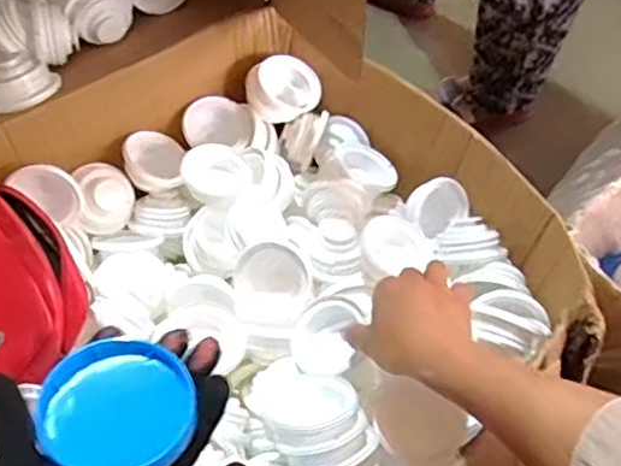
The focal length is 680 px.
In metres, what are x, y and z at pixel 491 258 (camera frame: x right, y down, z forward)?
(0.172, 0.024, 0.660)

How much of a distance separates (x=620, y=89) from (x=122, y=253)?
1251 millimetres

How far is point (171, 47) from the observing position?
2.364ft

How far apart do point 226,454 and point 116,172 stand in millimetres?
305

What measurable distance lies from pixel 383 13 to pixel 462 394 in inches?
37.92

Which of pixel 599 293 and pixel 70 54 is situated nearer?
pixel 599 293

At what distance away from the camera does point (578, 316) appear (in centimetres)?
56.9

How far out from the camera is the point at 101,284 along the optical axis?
2.144ft

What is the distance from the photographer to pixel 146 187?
0.710m

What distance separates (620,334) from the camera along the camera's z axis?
602 millimetres

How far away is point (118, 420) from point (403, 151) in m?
0.480

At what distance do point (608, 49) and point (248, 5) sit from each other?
1.033 m

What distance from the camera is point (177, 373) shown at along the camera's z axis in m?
0.373

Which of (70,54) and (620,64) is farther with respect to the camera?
(620,64)

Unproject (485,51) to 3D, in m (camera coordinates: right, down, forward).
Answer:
(0.252, -0.263, 1.003)

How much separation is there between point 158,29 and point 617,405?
1.904ft

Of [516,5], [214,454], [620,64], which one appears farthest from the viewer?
[620,64]

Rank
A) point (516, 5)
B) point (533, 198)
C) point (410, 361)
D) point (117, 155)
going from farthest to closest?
point (516, 5), point (117, 155), point (533, 198), point (410, 361)

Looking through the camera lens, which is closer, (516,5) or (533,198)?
(533,198)

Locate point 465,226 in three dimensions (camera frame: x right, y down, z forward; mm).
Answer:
(149, -6, 669)

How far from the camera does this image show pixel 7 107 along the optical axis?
642 millimetres

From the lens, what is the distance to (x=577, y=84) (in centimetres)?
162.9

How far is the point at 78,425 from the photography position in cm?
34.5
